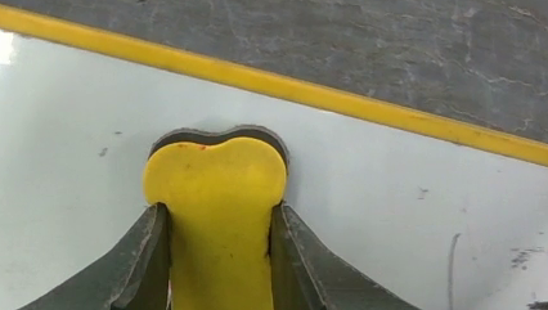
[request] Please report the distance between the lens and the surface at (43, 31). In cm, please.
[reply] 14.3
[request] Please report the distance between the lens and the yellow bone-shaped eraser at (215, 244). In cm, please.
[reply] 14.3
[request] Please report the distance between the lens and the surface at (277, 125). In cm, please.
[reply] 15.4
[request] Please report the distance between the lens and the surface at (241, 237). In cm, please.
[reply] 14.3
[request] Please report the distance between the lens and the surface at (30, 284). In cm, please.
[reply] 16.3
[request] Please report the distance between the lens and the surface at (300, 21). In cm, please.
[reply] 34.9
